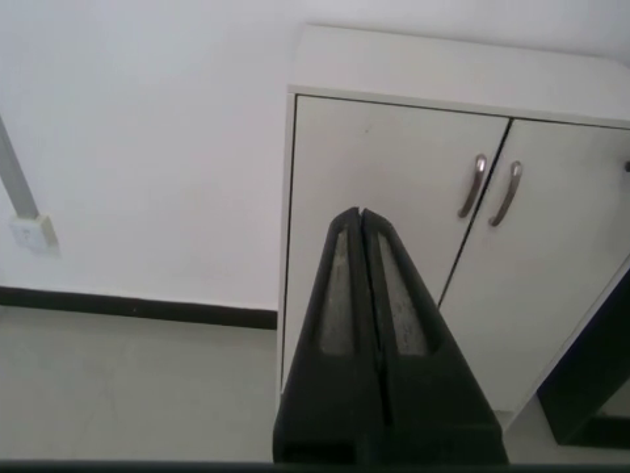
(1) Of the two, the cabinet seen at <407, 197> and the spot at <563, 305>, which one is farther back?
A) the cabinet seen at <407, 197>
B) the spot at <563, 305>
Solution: B)
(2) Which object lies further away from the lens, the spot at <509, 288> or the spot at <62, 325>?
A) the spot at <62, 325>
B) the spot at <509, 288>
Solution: A)
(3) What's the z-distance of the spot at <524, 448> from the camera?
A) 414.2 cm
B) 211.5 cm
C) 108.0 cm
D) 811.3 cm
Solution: C)
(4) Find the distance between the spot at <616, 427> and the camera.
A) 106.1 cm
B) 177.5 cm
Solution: A)
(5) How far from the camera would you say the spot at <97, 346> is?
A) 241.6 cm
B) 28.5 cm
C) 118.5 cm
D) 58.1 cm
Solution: C)
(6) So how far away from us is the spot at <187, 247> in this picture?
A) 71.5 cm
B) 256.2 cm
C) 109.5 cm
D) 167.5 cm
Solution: C)
